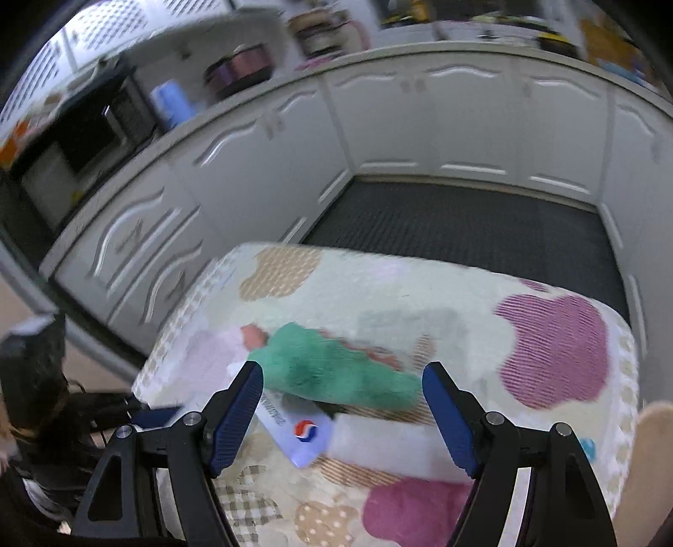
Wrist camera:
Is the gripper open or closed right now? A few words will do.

It is open

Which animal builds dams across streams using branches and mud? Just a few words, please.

The beaver

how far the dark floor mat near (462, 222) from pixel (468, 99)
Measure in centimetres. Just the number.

55.9

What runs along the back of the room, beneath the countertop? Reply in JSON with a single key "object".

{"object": "white cabinets"}

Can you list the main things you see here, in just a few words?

Table, cloths, cabinets, dark floor, gripper

